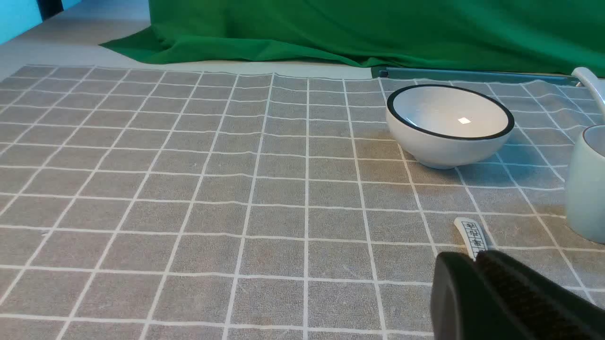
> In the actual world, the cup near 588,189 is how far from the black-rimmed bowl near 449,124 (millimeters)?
Best guess: 150 millimeters.
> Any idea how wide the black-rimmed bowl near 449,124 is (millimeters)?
Around 106 millimeters across.
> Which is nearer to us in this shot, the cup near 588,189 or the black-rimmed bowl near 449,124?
The cup, I think.
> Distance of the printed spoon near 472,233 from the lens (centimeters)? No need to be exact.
It's roughly 33 centimeters from the lens.
